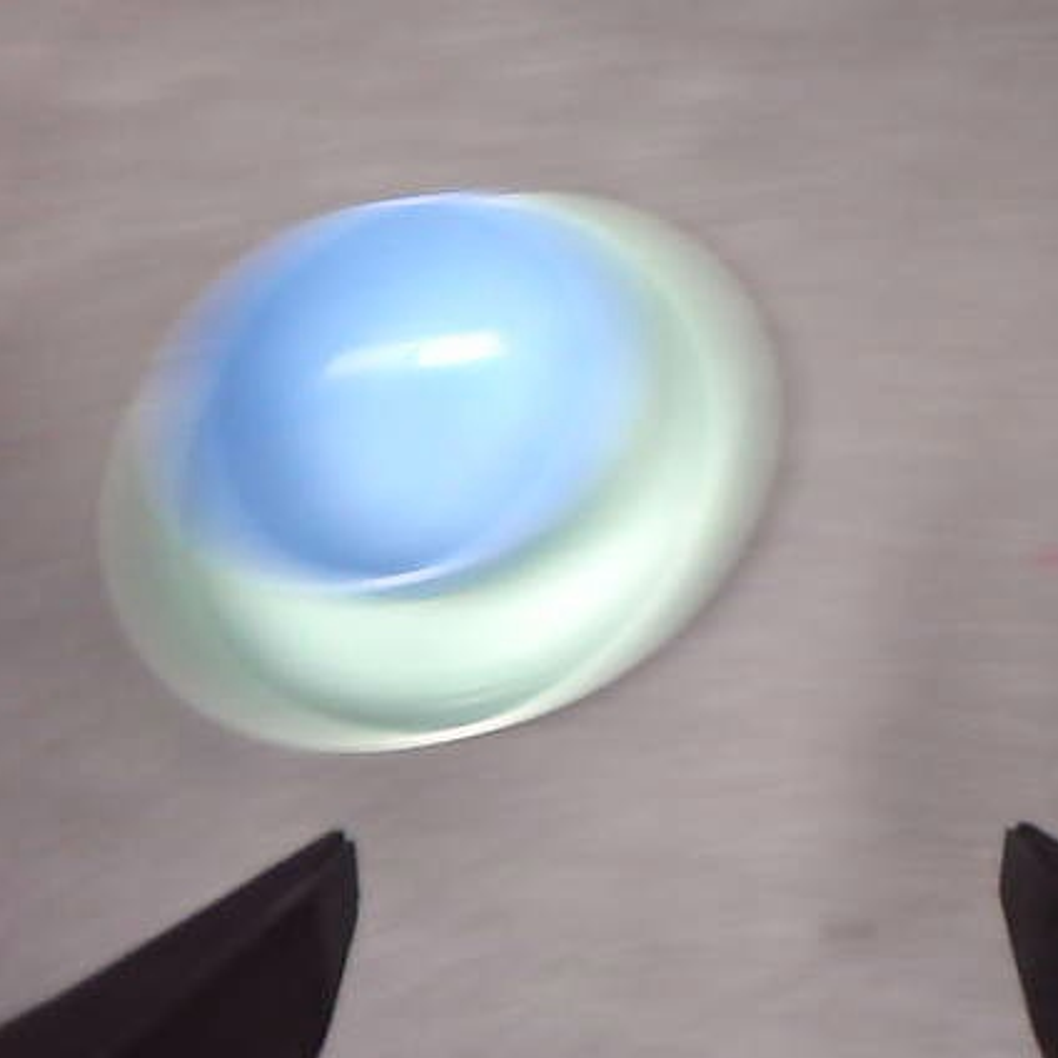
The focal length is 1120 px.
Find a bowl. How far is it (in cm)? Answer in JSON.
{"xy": [422, 412], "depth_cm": 39.8}
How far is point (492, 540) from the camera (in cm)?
37.5
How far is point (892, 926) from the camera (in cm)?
31.9
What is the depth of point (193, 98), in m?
0.471
